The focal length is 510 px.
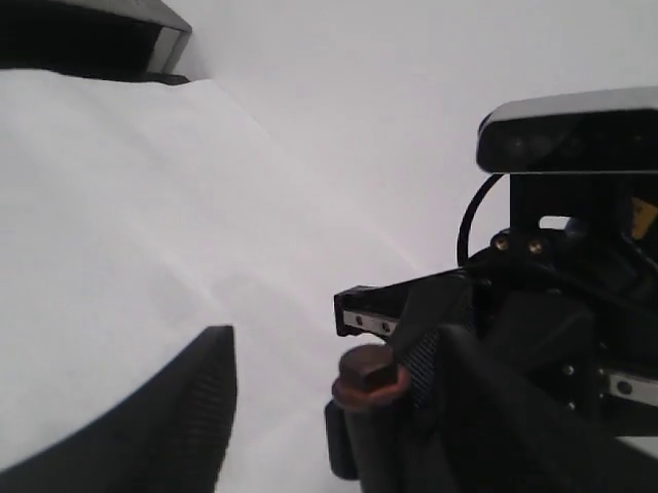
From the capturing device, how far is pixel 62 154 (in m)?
0.44

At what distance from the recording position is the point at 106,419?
78 millimetres

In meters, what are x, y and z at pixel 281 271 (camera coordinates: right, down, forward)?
(-0.047, 0.046, 0.493)

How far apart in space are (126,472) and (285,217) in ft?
1.73

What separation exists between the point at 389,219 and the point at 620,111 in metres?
0.58

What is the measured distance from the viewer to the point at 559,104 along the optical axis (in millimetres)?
171

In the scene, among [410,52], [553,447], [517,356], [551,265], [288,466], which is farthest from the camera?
[410,52]

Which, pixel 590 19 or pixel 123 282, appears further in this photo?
pixel 590 19

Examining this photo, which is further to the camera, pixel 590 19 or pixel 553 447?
pixel 590 19

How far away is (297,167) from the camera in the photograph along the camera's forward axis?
28.69 inches

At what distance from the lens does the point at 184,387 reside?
8.7 centimetres

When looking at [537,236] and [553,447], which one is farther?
[537,236]

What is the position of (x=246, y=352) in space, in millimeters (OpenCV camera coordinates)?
(-62, 96, 379)

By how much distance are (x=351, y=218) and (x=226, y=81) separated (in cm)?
30.0

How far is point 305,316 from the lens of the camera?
0.46 meters

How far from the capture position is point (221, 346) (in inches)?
4.08

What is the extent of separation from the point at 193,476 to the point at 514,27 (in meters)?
0.63

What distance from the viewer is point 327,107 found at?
72.7cm

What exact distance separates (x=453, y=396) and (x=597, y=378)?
71 mm

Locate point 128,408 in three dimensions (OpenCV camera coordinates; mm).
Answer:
(-32, 29, 81)

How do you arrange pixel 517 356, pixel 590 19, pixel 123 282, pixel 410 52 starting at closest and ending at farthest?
pixel 517 356
pixel 123 282
pixel 590 19
pixel 410 52

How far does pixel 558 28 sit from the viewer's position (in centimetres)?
58.7

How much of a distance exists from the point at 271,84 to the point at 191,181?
0.933 ft
